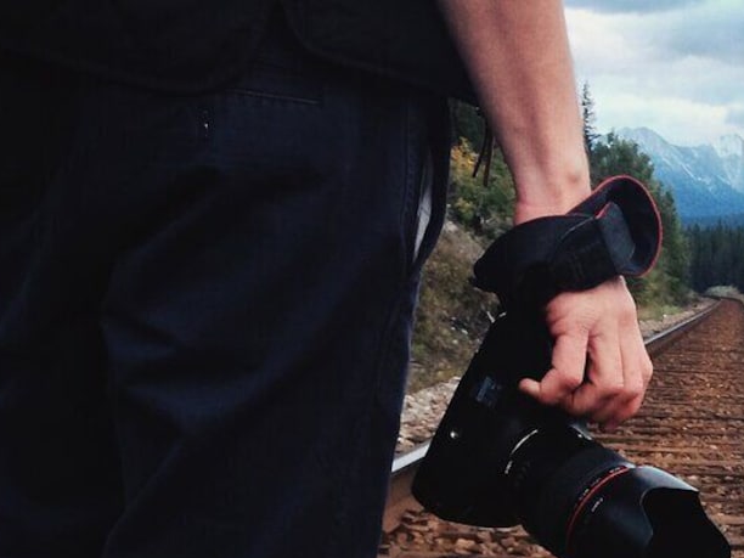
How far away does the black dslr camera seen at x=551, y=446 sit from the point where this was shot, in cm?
118.5 cm

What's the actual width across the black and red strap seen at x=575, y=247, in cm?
5.4 cm

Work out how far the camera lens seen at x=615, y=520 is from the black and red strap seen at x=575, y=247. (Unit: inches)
7.6 in

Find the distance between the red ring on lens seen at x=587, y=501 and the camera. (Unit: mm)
1162 mm

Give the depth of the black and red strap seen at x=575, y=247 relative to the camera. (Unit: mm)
1110 mm

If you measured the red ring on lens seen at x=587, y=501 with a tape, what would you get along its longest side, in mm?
79 mm

